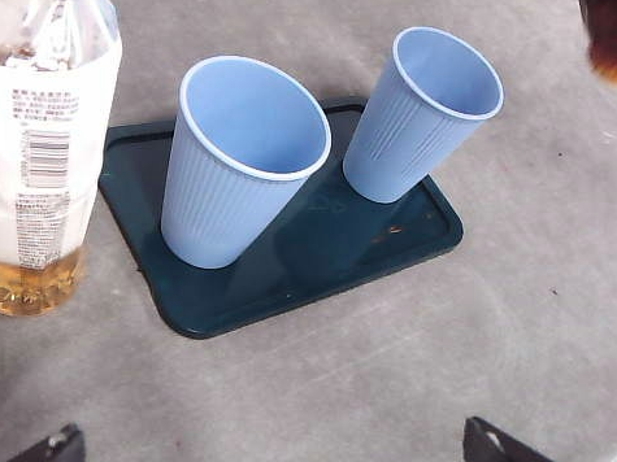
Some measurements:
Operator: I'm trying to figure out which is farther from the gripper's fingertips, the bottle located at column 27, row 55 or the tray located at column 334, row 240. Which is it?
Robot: The tray.
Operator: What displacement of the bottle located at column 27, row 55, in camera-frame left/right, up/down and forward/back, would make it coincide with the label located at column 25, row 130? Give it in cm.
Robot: 0.8 centimetres left; 1.9 centimetres down; 1.8 centimetres forward.
